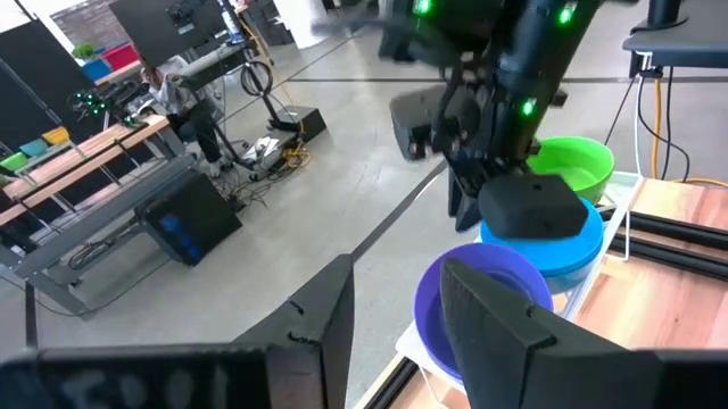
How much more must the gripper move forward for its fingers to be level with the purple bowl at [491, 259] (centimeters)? 23.3 centimeters
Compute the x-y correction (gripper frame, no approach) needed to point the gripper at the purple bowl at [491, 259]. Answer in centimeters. right by 11.4 centimeters, down by 11.9 centimeters
